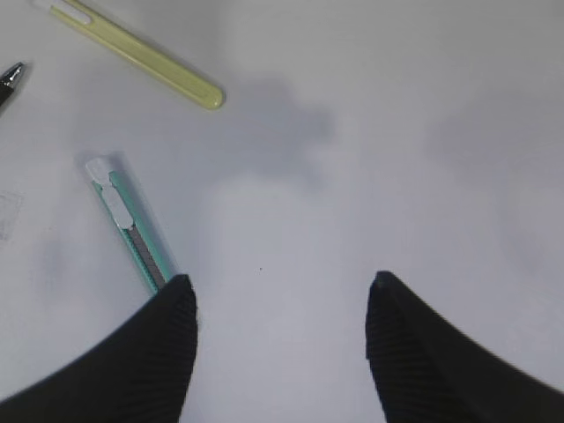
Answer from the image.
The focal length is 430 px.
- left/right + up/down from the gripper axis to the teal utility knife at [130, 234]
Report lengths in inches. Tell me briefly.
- Go 3.6 in to the left and 2.5 in down.
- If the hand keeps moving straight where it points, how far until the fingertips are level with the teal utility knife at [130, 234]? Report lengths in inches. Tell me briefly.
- Something like 5.6 in.
